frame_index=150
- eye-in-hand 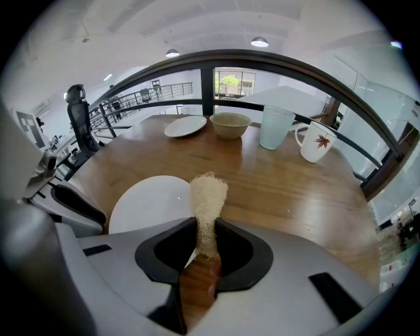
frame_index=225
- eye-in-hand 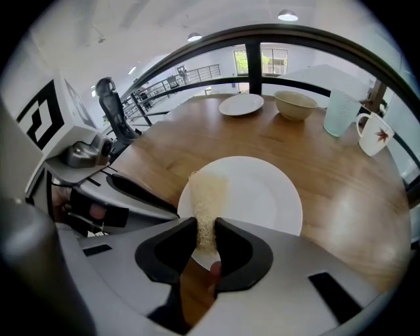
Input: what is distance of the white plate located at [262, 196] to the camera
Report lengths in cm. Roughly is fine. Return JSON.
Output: {"result_cm": 11}
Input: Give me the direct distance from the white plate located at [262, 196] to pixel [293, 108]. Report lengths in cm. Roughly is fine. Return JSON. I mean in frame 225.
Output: {"result_cm": 21}
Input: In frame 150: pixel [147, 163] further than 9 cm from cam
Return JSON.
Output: {"result": true}
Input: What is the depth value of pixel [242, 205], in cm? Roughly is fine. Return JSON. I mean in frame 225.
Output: {"result_cm": 12}
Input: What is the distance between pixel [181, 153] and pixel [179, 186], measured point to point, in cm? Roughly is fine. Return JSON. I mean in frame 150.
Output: {"result_cm": 10}
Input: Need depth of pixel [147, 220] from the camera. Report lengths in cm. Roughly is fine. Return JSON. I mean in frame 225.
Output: {"result_cm": 7}
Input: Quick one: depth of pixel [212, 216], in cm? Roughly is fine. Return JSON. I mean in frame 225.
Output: {"result_cm": 10}
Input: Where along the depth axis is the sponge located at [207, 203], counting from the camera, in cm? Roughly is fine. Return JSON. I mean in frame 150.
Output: {"result_cm": 11}
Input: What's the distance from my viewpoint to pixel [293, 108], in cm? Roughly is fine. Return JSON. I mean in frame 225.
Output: {"result_cm": 16}
